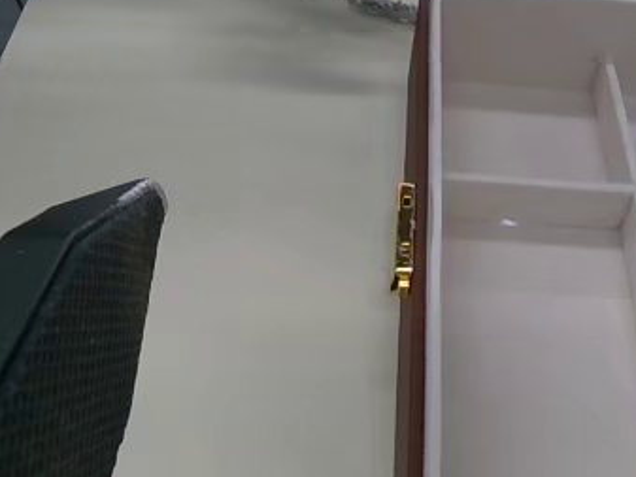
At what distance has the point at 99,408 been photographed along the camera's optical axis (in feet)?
0.266

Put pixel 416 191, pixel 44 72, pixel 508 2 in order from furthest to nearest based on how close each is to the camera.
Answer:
pixel 44 72 → pixel 508 2 → pixel 416 191

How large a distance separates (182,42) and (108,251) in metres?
0.273

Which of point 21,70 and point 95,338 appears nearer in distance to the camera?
point 95,338

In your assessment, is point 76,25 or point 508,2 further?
point 76,25

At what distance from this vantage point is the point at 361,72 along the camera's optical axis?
0.327 metres

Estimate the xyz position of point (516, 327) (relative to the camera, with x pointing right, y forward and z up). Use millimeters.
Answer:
(69, 260, -31)

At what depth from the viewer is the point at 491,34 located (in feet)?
0.964

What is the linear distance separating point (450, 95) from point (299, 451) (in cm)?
16.1

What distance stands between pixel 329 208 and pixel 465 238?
5.4cm

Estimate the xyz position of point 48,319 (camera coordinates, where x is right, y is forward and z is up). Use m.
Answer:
(-0.024, 0.068, -0.007)

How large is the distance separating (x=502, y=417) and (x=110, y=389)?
18.4cm

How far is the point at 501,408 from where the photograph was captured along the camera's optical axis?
9.65 inches

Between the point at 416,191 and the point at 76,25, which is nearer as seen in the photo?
the point at 416,191

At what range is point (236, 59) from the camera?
0.331 metres

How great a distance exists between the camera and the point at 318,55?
13.10 inches

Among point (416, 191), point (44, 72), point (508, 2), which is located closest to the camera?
point (416, 191)

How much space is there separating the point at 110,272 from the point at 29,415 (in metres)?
0.021

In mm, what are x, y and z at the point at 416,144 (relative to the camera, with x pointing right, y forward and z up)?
(34, 255, 33)

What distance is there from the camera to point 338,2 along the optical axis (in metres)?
0.350

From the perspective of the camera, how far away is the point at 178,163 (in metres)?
0.302

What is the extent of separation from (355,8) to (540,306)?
0.171 m

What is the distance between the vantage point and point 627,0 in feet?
0.899
